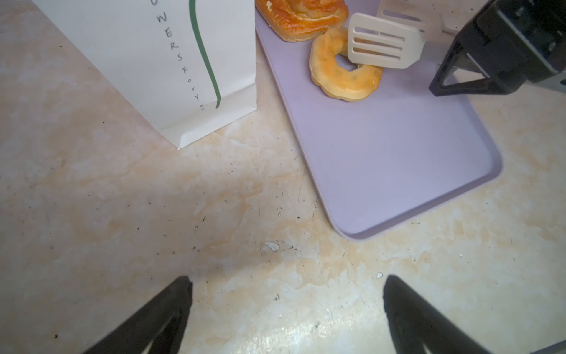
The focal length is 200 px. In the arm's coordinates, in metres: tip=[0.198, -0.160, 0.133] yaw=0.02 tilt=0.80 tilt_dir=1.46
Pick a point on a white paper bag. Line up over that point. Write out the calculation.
White paper bag: at (137, 61)
Spot straight below the gripper: (270, 265)
Offset right in the picture ≈ -0.095 m
Offset up in the picture ≈ 0.124 m
Picture right, in the arm's axes = (cos(yaw), sin(yaw)) = (cos(0.02), sin(0.02)) = (1.000, 0.020)
Picture up, in the arm's axes = (-sin(yaw), cos(yaw)) = (-0.020, 1.000)
Move = offset right × picture right + offset up × picture up = -0.095 × (1.000, 0.020) + 0.124 × (-0.020, 1.000) = (-0.097, 0.122) m
Goal = tip + move = (0.198, -0.160) + (-0.097, 0.122) = (0.101, -0.038) m
Length of the move = √((-0.097)² + 0.122²) = 0.156 m
Lined up before moving (within 0.02 m)? 0.156 ≥ 0.02, so no
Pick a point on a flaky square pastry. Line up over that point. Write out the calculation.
Flaky square pastry: at (303, 15)
Spot straight below the gripper: (270, 265)
Offset right in the picture ≈ 0.037 m
Offset up in the picture ≈ 0.297 m
Picture right, in the arm's axes = (cos(yaw), sin(yaw)) = (cos(0.02), sin(0.02)) = (1.000, 0.020)
Picture up, in the arm's axes = (-sin(yaw), cos(yaw)) = (-0.020, 1.000)
Move = offset right × picture right + offset up × picture up = 0.037 × (1.000, 0.020) + 0.297 × (-0.020, 1.000) = (0.031, 0.298) m
Goal = tip + move = (0.198, -0.160) + (0.031, 0.298) = (0.229, 0.138) m
Length of the move = √(0.031² + 0.298²) = 0.300 m
Lined up before moving (within 0.02 m)? 0.300 ≥ 0.02, so no
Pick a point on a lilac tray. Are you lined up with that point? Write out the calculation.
Lilac tray: at (398, 153)
Spot straight below the gripper: (270, 265)
Offset right in the picture ≈ 0.168 m
Offset up in the picture ≈ 0.126 m
Picture right, in the arm's axes = (cos(yaw), sin(yaw)) = (cos(0.02), sin(0.02)) = (1.000, 0.020)
Picture up, in the arm's axes = (-sin(yaw), cos(yaw)) = (-0.020, 1.000)
Move = offset right × picture right + offset up × picture up = 0.168 × (1.000, 0.020) + 0.126 × (-0.020, 1.000) = (0.165, 0.129) m
Goal = tip + move = (0.198, -0.160) + (0.165, 0.129) = (0.363, -0.031) m
Length of the move = √(0.165² + 0.129²) = 0.209 m
Lined up (within 0.02 m)? 0.209 ≥ 0.02, so no
